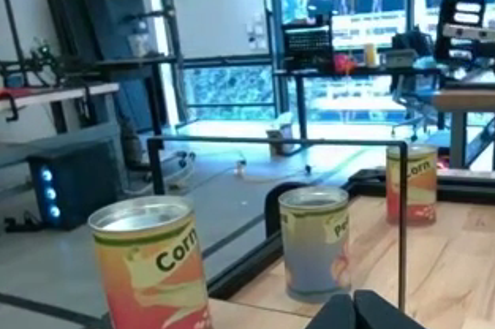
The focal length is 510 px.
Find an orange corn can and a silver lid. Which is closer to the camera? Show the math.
Orange corn can: at (421, 166), depth ≈ 65.2 cm
Silver lid: at (147, 212), depth ≈ 34.4 cm
Depths: 34.4 < 65.2
Answer: silver lid
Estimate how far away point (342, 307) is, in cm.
9.7
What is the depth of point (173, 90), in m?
5.03
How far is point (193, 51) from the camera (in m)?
5.00
